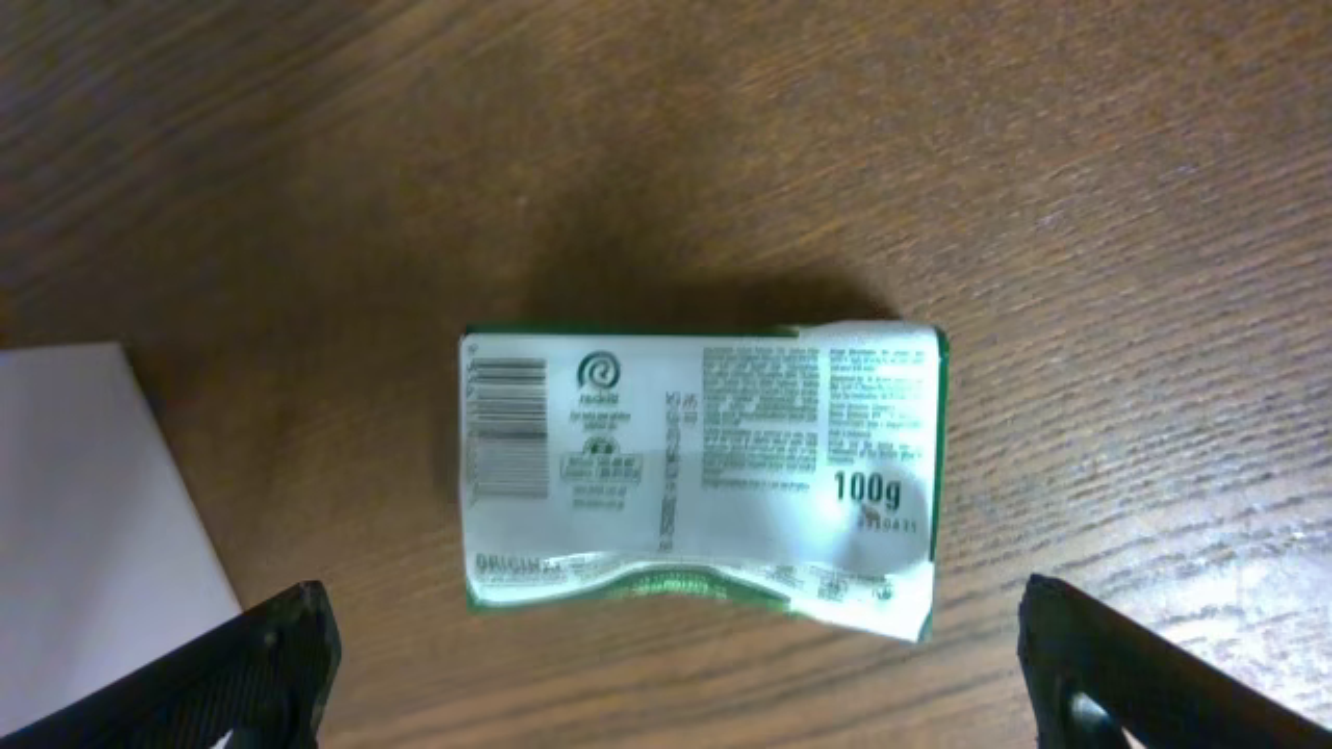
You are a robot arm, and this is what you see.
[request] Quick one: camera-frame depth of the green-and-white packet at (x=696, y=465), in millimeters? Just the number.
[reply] 118
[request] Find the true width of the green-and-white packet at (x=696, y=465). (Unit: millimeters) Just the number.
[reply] 47
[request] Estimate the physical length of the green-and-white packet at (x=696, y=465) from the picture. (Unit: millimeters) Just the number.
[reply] 85
